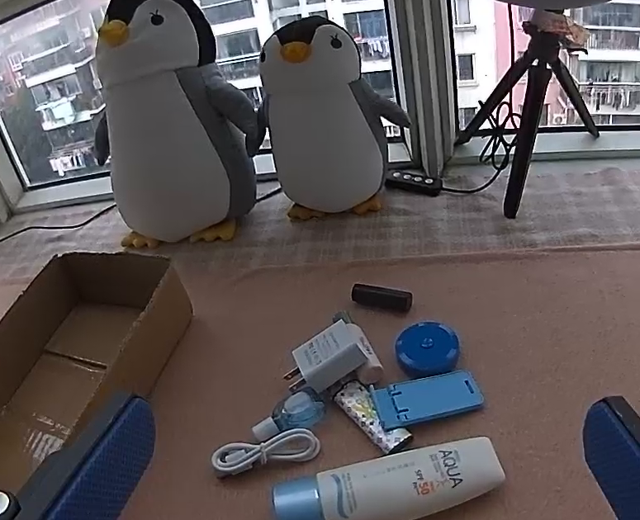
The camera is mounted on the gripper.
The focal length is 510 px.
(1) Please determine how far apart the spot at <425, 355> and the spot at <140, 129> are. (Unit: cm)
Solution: 37.5
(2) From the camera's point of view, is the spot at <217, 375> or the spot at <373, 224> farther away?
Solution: spot at <373, 224>
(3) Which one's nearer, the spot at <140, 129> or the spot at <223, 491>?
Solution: spot at <223, 491>
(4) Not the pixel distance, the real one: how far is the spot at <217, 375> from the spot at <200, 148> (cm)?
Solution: 24.9
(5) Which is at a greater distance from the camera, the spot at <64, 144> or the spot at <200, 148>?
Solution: spot at <64, 144>
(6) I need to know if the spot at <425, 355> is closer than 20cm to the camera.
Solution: No
